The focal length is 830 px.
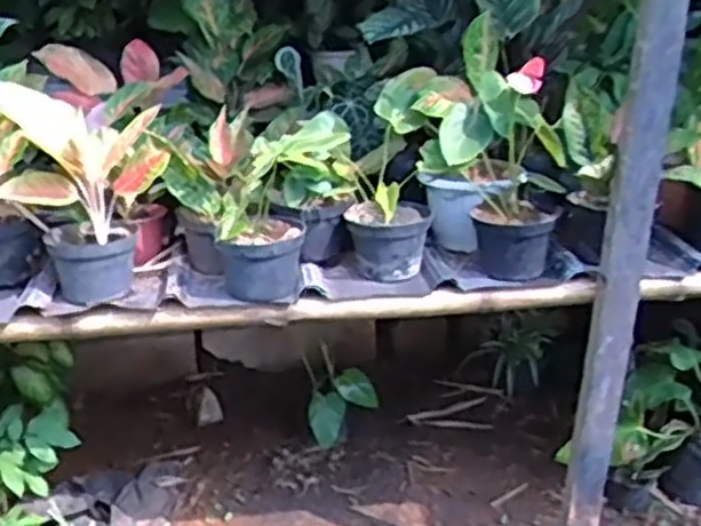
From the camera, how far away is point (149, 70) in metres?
2.10

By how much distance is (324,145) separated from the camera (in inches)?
66.18

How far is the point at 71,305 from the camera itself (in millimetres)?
1604

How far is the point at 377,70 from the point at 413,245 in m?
0.70

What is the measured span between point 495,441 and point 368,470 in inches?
17.58

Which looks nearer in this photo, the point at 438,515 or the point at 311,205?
the point at 311,205

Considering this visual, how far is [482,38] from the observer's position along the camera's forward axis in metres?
1.77

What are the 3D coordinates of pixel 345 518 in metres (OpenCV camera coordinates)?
(-0.013, 0.721, 2.364)

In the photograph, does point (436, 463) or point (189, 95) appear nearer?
point (189, 95)

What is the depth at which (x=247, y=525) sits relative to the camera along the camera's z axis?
2.33m

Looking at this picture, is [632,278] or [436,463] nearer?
[632,278]

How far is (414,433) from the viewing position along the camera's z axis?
2.75 meters

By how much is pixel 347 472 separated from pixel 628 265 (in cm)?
125.4

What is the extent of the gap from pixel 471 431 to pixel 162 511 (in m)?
1.02

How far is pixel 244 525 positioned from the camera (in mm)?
2324

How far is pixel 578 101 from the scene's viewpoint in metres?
1.78

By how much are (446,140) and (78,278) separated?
0.77m

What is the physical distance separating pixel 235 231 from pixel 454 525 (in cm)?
118.3

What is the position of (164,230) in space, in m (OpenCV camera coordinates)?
(-0.430, -0.075, 1.908)

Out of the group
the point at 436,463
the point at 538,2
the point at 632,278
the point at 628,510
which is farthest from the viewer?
the point at 436,463

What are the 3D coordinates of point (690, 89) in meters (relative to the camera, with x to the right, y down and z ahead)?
(0.713, -0.364, 1.754)

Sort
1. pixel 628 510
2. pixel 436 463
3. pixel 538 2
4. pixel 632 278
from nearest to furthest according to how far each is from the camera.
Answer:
1. pixel 632 278
2. pixel 538 2
3. pixel 628 510
4. pixel 436 463

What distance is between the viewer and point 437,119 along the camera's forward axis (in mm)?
1748
